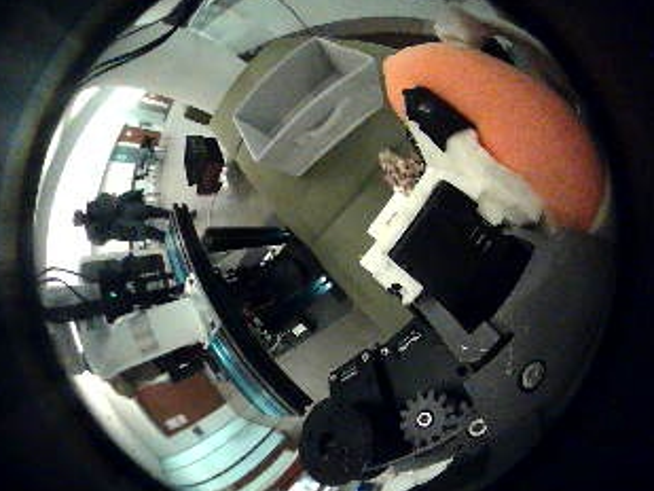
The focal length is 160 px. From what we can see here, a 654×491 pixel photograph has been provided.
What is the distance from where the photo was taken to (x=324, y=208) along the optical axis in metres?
0.45

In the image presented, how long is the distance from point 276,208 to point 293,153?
0.23 meters

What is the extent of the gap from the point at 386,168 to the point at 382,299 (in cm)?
32.5

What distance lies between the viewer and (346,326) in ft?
3.21

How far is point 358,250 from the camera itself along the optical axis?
0.42 metres

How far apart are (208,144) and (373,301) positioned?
1571mm

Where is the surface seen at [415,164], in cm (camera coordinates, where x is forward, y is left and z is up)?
(25.0, -16.9, 15.3)

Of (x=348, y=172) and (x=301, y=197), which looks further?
(x=301, y=197)

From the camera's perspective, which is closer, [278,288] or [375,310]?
[375,310]

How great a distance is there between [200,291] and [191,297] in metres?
0.04

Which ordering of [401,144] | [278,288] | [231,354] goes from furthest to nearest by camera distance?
[278,288], [401,144], [231,354]

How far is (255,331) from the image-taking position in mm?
288

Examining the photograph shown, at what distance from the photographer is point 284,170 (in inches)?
15.54

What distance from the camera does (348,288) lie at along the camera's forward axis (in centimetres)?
44.6

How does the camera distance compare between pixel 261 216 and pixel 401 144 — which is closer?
pixel 401 144

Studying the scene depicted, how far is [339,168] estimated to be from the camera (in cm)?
41.1

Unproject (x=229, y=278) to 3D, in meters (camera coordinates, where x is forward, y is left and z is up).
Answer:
(0.553, 0.382, -0.132)

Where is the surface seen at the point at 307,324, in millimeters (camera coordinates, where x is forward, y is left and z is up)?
(646, 83, -348)

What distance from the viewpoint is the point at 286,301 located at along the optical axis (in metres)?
0.36

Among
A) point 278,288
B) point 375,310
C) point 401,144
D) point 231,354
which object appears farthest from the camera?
point 278,288

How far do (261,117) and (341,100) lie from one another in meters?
0.30

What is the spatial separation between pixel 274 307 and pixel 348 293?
8.61 inches

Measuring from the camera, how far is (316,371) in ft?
3.68
